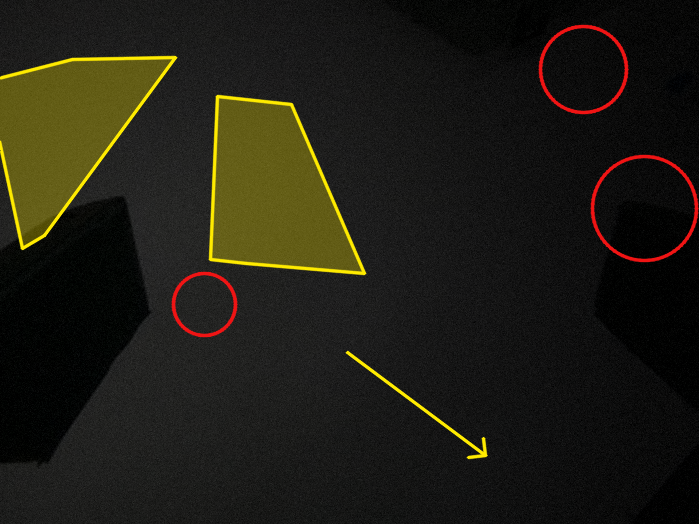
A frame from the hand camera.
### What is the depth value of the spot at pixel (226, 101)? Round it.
about 10 in

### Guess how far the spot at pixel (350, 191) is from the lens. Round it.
about 9 in

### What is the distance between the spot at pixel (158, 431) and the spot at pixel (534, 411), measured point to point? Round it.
about 5 in

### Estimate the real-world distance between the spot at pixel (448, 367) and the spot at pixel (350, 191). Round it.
about 4 in

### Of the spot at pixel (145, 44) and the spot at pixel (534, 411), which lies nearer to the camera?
the spot at pixel (534, 411)

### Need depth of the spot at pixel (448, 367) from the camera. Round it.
about 7 in

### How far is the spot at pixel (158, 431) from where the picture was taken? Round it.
about 6 in

